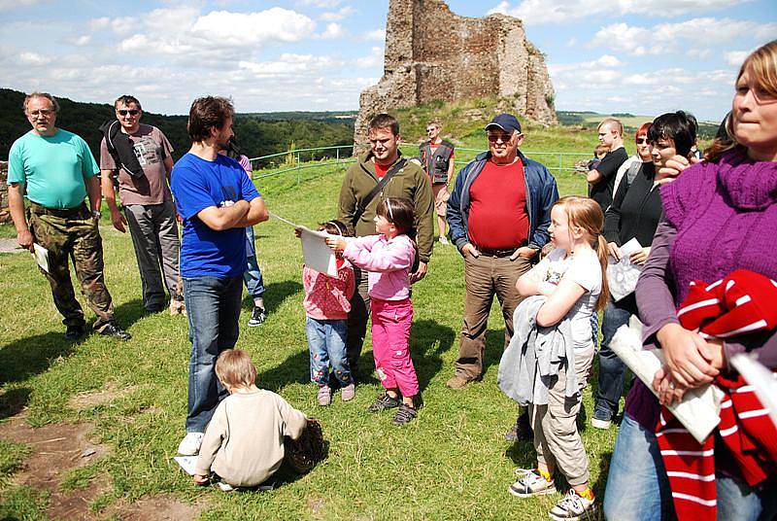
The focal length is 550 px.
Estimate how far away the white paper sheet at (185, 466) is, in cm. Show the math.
Edges: (173, 459), (197, 459)
Real span ≈ 15.5 cm
Apparent span = 197 - 173 = 24 px
Depth = focal length × real span / apparent span = 550 × 15.5 / 24 = 355.2 cm
